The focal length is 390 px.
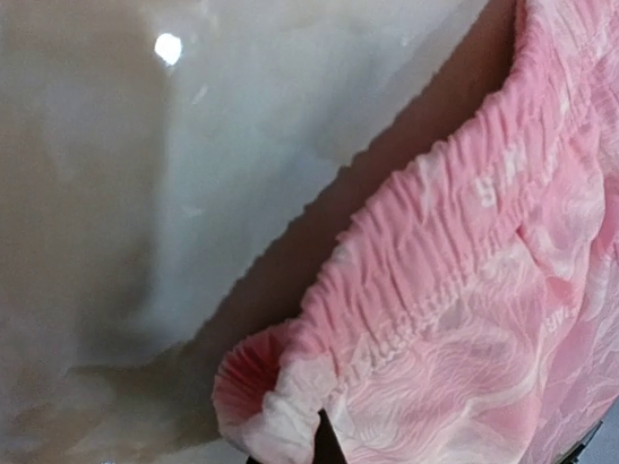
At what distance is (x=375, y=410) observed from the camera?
0.375ft

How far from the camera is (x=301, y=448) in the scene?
0.07 metres

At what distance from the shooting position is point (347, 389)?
0.328 ft

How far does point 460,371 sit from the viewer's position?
0.13m

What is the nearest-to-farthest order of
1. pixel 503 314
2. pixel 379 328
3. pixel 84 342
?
pixel 84 342, pixel 379 328, pixel 503 314

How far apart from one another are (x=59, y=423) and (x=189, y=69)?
83mm

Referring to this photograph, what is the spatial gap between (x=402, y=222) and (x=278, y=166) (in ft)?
0.11

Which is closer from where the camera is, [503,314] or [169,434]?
[169,434]

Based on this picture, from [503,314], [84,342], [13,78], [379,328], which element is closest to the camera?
[13,78]

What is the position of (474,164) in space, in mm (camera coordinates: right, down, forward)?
(42, -17, 90)

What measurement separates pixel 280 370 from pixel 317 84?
2.42 inches

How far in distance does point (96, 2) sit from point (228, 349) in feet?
0.25

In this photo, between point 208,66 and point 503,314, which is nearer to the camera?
point 208,66

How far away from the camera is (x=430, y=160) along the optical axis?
0.284 feet

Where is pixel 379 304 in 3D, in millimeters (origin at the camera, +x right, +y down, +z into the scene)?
(17, 18, 94)

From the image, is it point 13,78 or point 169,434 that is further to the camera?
point 169,434

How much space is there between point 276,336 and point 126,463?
5.6cm

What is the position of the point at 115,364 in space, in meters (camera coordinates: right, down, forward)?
(-0.041, 0.029, 0.072)

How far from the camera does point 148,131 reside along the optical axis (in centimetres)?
6.2

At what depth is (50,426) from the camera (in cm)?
6.8

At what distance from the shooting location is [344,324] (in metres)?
0.09

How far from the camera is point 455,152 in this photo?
0.286ft

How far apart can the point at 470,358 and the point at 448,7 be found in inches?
4.42
